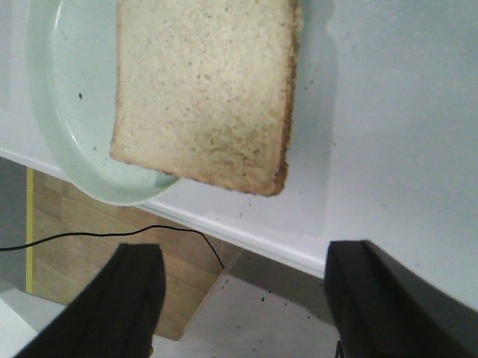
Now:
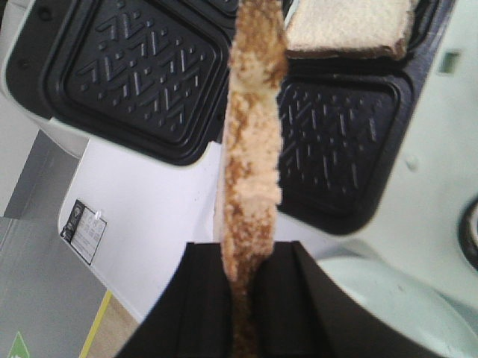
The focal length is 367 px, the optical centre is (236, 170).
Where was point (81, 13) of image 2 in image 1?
out of view
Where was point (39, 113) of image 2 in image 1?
out of view
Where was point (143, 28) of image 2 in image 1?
out of view
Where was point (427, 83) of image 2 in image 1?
out of view
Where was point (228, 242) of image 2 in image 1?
moved
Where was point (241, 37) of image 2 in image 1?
moved
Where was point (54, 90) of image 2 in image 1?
out of view
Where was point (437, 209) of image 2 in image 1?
out of view
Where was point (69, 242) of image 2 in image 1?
out of view
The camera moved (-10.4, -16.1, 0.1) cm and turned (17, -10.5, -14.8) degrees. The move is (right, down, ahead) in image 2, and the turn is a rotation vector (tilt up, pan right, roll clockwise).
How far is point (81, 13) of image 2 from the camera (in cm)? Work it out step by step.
Same point in image 1: out of view, so can't triangulate
Estimated depth ~ 26.0 cm
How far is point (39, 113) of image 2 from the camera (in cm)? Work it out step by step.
Same point in image 1: out of view, so can't triangulate
Estimated depth ~ 25.5 cm
